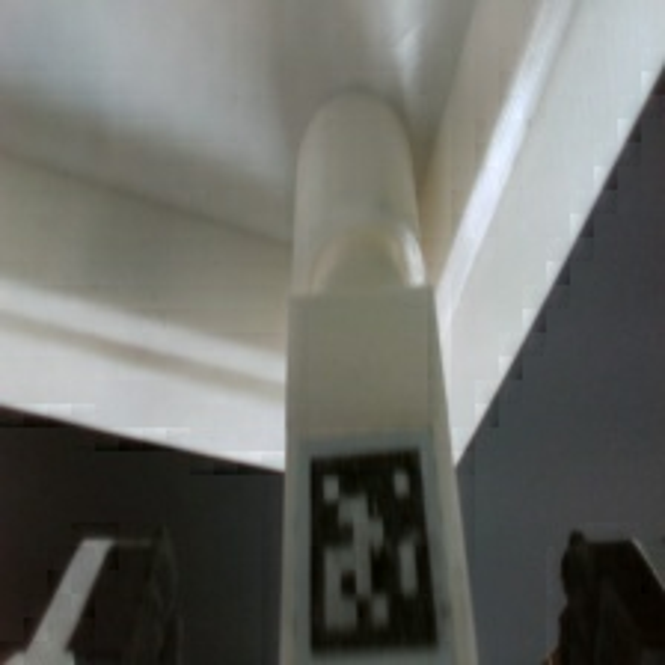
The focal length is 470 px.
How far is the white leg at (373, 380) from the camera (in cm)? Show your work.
True size ~ 3.1 cm
Edge pixels: (289, 380), (443, 380)
Size in the image = 443 - 289 = 154 px
Distance = focal length * true size / size in the image = 470 * 3.1 / 154 = 9.5 cm
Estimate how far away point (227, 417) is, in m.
0.134
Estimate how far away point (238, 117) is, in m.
0.122
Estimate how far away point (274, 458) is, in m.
0.145
